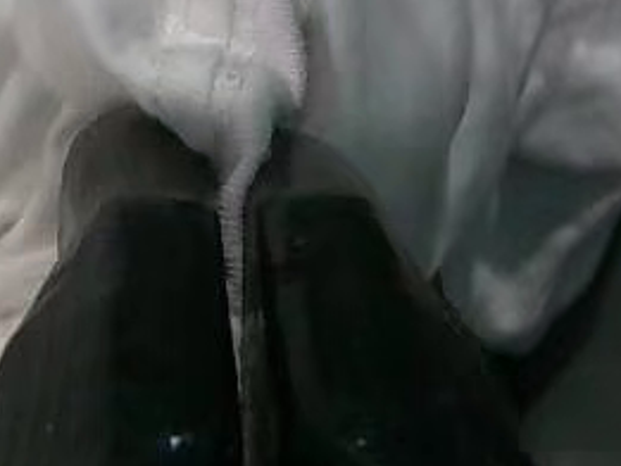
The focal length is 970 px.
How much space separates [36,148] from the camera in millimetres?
102

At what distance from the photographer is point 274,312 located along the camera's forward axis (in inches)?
2.76

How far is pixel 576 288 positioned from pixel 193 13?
152 mm

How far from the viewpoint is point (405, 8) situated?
12.6 centimetres

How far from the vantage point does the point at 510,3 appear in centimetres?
16.6

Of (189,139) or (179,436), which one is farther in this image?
(189,139)

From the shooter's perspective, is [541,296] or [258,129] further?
[541,296]

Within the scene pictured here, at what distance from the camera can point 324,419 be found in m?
0.063

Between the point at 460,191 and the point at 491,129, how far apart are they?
12mm

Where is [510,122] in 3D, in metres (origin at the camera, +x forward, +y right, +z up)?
(0.181, 0.035, 0.020)

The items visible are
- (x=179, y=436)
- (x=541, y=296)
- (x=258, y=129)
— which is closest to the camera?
(x=179, y=436)

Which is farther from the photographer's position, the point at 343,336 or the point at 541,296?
the point at 541,296

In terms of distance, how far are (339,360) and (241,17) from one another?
4.0cm

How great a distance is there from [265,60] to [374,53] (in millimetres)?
30

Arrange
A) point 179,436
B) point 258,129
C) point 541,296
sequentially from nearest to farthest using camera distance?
point 179,436 → point 258,129 → point 541,296

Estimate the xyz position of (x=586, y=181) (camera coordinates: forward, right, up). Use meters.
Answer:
(0.202, 0.054, 0.011)

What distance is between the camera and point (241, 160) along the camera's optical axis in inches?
3.28

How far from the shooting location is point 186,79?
0.086 meters

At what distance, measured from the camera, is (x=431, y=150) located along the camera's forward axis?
0.472ft

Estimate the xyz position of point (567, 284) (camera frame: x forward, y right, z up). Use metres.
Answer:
(0.221, 0.054, -0.010)

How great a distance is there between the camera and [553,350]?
241 mm
